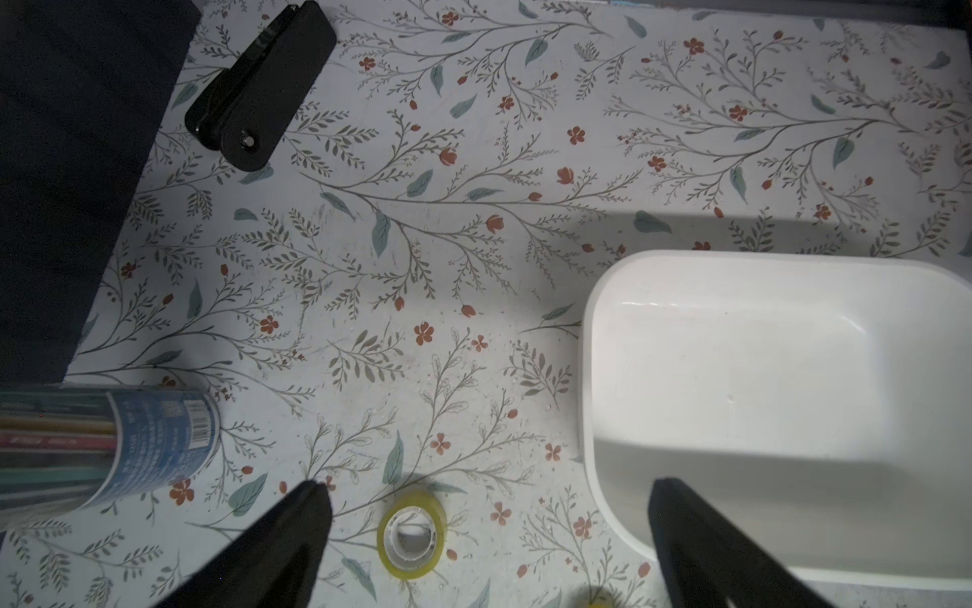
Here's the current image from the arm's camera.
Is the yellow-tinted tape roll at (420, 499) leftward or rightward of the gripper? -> left
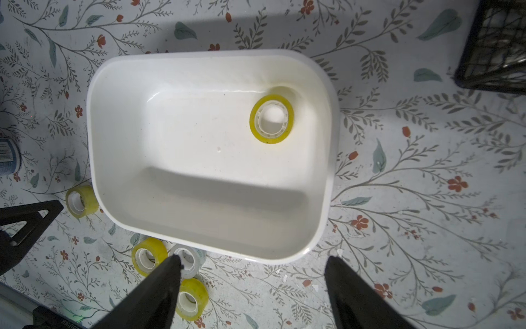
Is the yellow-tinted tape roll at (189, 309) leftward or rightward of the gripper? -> left
